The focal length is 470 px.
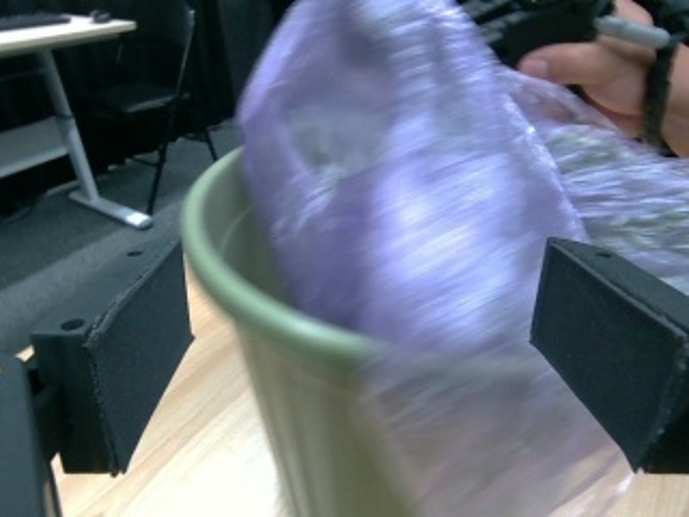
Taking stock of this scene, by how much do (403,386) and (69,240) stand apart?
1935 mm

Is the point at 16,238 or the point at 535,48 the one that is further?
the point at 16,238

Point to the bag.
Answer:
(408,216)

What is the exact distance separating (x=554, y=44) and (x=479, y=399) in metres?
0.248

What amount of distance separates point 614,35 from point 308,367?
270 mm

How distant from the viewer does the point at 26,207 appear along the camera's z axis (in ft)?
6.291

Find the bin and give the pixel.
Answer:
(235,268)

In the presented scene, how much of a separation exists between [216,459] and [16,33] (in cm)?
156.8

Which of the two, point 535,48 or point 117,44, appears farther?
point 117,44

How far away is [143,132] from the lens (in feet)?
7.415

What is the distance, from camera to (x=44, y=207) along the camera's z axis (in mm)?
1938

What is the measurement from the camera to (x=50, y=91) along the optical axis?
5.573 feet

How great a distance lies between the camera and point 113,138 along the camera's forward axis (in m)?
2.139

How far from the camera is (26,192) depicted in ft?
6.312

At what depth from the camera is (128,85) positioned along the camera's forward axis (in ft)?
6.515

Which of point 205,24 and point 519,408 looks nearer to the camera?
point 519,408

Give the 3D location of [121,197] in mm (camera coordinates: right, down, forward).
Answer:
(-976, -269, 2000)

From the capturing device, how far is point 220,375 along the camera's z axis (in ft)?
1.227

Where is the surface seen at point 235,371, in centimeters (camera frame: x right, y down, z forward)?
(-8.9, 9.3, 37.9)
